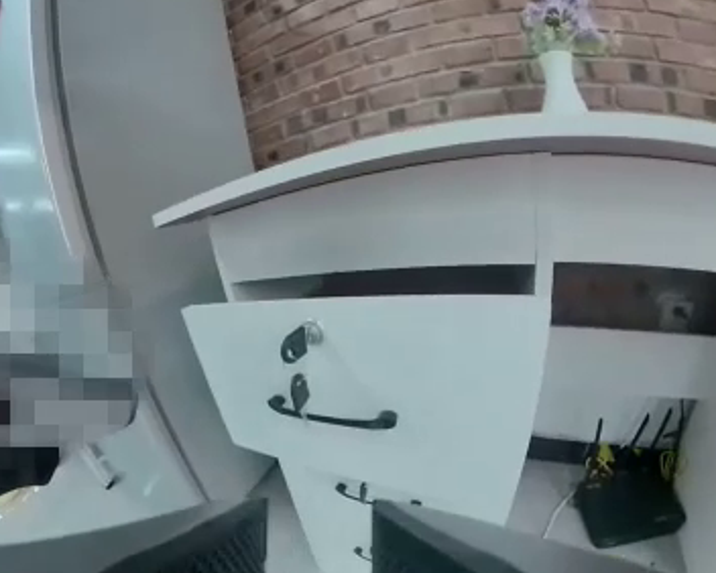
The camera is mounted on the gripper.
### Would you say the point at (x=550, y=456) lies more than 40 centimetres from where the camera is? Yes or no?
yes

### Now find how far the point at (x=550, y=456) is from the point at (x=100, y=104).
About 127.8 centimetres, straight-line.

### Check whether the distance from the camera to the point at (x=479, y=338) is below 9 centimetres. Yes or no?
no

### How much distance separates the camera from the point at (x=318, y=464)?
Depth: 26.1 centimetres.

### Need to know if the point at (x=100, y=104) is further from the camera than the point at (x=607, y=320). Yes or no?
no

